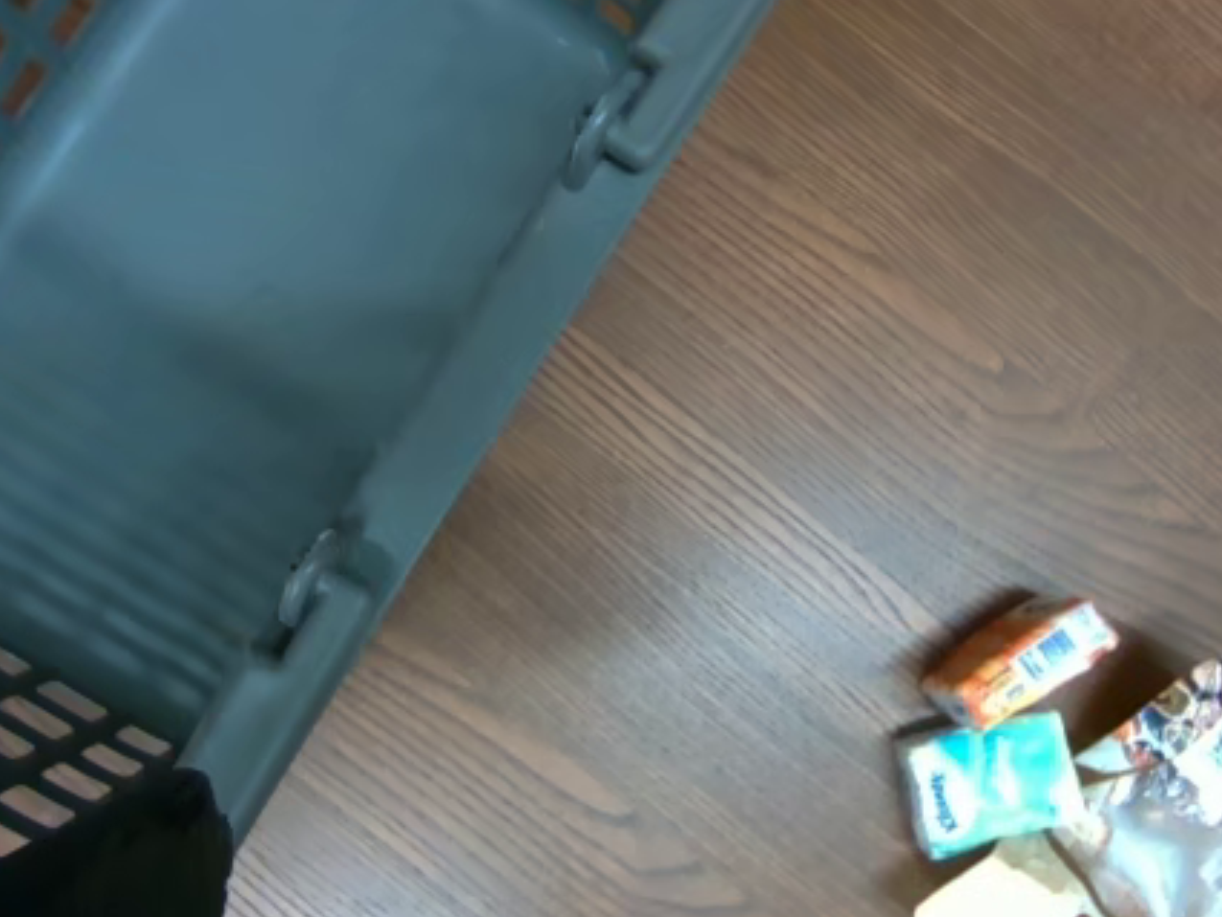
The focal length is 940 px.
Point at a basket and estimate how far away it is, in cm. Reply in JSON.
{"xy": [194, 222], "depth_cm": 40.8}
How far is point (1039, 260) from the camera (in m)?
0.47
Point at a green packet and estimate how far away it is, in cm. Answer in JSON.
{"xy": [990, 780], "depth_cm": 42.5}
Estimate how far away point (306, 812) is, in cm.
42.6
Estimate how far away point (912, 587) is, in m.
0.46
